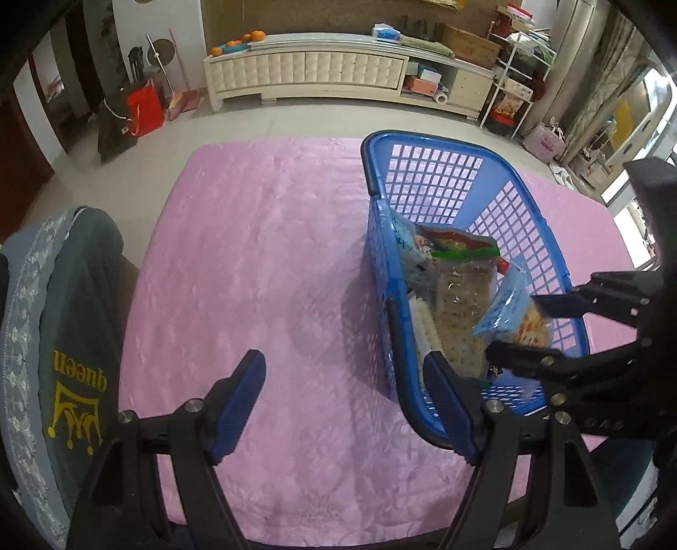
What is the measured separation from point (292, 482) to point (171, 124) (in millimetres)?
1809

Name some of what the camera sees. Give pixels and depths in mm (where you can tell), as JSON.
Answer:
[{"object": "blue lattice basket", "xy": [440, 186], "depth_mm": 268}, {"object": "cream cabinet", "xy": [322, 72], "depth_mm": 1046}, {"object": "clear cracker pack", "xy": [459, 313]}, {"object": "bun packet", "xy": [514, 315], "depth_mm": 124}, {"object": "pink quilted tablecloth", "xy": [254, 271], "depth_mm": 275}]

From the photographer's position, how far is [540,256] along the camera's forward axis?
19.1 centimetres

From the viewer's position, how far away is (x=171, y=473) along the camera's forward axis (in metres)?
0.166

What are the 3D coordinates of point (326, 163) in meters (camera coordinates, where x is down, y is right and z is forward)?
(-0.181, -0.025, 0.360)

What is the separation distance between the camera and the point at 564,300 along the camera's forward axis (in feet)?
0.418

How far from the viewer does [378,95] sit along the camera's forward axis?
119.4 centimetres

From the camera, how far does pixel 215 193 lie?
320 mm

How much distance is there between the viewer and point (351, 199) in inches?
13.15

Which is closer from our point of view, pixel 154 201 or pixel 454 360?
pixel 454 360

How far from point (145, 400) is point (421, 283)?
313mm

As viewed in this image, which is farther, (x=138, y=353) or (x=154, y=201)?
(x=154, y=201)

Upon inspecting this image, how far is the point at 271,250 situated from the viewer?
288mm

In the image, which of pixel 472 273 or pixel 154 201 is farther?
pixel 154 201

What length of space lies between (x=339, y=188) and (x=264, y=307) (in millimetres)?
193

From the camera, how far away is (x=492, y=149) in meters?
1.207

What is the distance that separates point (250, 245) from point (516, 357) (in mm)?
280

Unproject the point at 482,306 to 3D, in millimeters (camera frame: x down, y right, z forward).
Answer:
(19, 121, 203)
